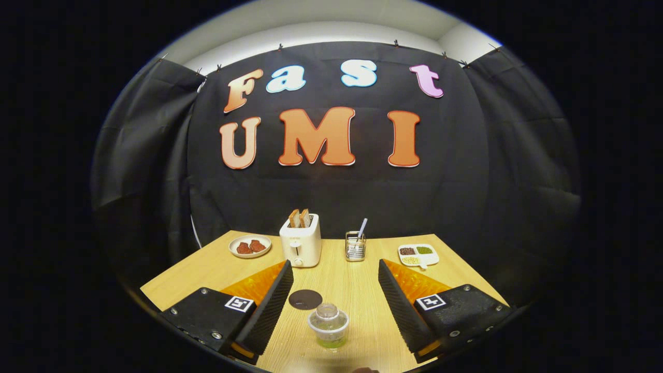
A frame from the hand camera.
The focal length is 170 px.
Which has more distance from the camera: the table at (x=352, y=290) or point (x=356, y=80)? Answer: Farther: point (x=356, y=80)
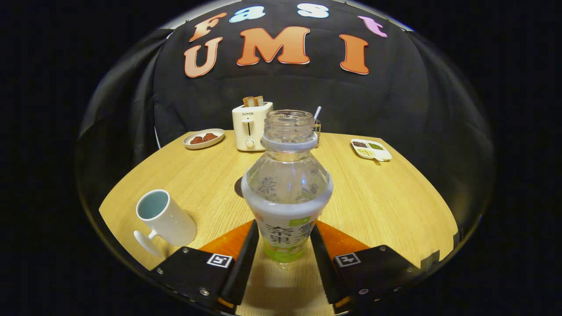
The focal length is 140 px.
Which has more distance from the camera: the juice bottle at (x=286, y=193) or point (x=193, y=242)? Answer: Farther: point (x=193, y=242)
